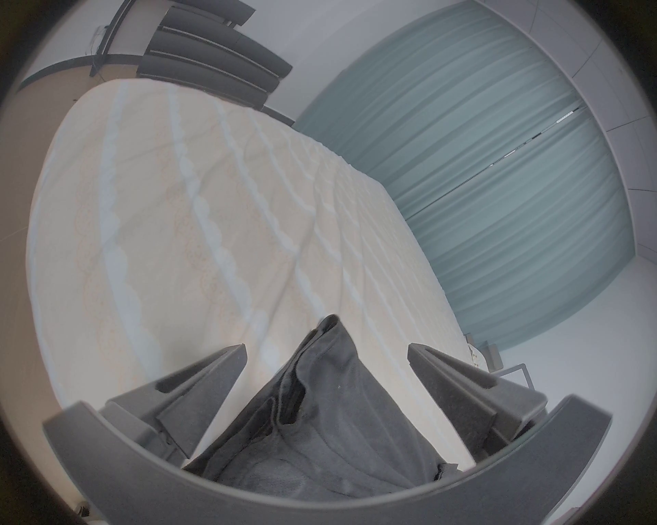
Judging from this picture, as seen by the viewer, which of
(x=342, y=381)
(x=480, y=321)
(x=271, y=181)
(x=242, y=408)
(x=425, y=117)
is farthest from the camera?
(x=480, y=321)

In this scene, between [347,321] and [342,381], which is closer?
[342,381]

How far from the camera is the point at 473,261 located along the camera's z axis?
1.232 metres

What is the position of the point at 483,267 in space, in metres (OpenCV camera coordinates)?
(1.312, 0.039, 1.197)

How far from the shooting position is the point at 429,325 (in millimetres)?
469

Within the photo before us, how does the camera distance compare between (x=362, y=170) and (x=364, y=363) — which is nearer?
(x=364, y=363)

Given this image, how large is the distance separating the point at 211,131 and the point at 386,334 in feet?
1.283

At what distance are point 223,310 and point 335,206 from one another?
27.8cm

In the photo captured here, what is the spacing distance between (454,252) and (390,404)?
59.70 inches

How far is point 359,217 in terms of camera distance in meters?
0.417

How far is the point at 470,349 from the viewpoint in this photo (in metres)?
1.131

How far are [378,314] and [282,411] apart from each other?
0.697ft

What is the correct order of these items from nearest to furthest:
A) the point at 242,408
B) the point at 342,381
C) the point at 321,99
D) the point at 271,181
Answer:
1. the point at 242,408
2. the point at 342,381
3. the point at 271,181
4. the point at 321,99

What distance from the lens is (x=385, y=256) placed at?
42.7cm

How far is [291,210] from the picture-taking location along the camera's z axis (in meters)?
0.223

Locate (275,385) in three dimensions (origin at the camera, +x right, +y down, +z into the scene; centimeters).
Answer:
(-3.8, 8.9, 11.0)

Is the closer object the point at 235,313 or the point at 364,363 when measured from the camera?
the point at 235,313

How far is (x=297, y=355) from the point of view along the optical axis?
133mm

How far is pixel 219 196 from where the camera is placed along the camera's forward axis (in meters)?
0.151

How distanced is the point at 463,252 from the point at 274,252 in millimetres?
1610

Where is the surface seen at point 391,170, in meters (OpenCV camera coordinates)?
(0.541, -0.790, 1.363)

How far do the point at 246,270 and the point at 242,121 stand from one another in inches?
10.78

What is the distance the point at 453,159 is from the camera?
3.608 ft
